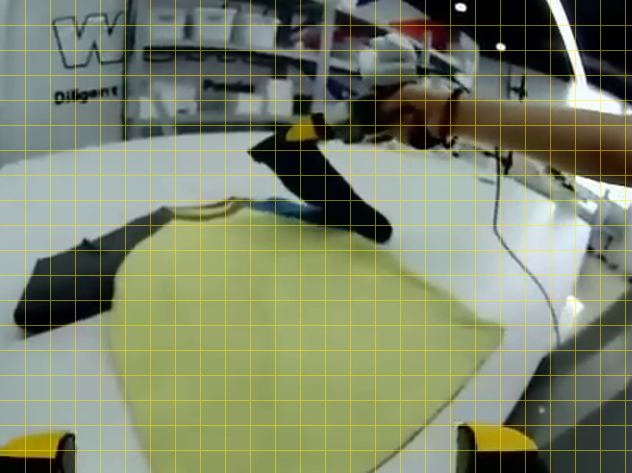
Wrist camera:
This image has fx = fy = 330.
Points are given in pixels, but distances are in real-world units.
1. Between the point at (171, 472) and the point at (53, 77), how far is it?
~109 in
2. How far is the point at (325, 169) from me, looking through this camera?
~18 in
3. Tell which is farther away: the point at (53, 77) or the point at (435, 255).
the point at (53, 77)
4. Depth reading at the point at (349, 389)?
~9 in
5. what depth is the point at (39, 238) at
~13 in
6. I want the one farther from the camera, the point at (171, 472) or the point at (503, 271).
the point at (503, 271)
